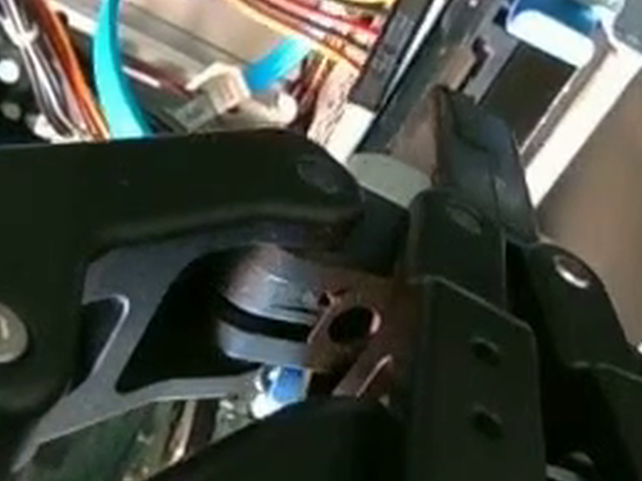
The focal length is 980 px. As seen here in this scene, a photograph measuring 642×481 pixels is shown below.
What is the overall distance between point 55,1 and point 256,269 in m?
0.272

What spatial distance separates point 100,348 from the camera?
0.097 metres

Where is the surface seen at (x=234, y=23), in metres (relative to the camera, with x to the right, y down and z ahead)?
(-0.030, -0.077, 0.350)

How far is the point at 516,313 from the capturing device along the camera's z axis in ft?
0.390

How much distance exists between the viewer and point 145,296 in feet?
0.323

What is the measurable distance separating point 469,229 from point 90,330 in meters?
0.049

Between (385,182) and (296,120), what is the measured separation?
0.157 m

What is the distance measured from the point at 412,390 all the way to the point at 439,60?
0.398 feet

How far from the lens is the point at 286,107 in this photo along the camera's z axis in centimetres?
29.0

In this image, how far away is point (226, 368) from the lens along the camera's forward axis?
4.43 inches

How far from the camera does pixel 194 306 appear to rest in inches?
4.39

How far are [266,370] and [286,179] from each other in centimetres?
2.3

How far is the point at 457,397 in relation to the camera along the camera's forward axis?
3.33 inches

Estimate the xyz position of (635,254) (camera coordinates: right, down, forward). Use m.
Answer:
(0.090, 0.004, 0.276)

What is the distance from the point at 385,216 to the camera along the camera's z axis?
0.404 feet

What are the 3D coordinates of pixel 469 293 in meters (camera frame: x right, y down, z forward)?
(0.015, 0.005, 0.100)

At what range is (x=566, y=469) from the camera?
9.5 cm

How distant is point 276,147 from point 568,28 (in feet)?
0.275
